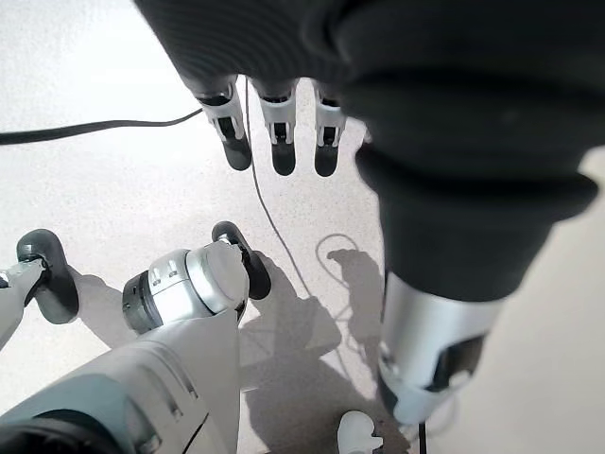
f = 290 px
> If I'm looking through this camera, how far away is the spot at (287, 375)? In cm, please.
70.3
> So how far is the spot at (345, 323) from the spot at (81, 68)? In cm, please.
77.8
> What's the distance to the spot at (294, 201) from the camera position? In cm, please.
66.8
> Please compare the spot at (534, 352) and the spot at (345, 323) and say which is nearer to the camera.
spot at (534, 352)
